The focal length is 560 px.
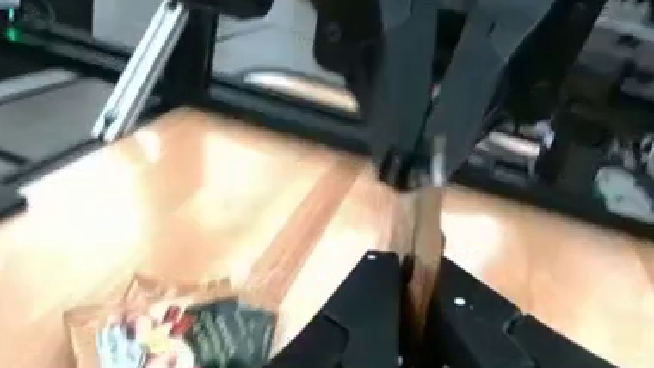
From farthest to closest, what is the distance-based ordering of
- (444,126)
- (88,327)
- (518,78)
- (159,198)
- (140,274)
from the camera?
(159,198), (140,274), (88,327), (518,78), (444,126)

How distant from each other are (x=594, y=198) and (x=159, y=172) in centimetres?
35.7

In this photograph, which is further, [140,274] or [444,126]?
[140,274]

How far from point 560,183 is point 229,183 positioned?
0.917 ft

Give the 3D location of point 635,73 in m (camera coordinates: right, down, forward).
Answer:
(0.094, -0.034, 0.165)

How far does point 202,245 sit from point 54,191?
106 mm

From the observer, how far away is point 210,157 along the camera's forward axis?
44.5cm

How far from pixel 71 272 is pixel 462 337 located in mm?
270

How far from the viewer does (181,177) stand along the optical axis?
0.41 metres

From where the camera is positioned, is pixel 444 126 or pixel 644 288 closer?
pixel 444 126

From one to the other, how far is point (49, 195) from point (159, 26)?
0.627ft

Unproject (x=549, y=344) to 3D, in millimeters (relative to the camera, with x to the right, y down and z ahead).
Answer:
(27, 19, 66)

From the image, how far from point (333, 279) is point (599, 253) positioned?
0.23 meters

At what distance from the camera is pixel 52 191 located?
1.174 feet

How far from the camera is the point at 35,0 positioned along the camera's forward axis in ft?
1.91

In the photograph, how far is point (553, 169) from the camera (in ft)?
1.55

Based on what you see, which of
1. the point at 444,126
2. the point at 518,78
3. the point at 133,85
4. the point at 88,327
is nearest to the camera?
the point at 444,126

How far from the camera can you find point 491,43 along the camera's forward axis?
5.03 inches

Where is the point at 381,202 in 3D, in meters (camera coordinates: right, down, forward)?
(0.043, 0.014, 0.435)

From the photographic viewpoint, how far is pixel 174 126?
48.7cm

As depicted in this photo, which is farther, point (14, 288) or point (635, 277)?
point (635, 277)

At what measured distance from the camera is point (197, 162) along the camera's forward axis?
43.4cm

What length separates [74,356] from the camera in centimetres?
23.6
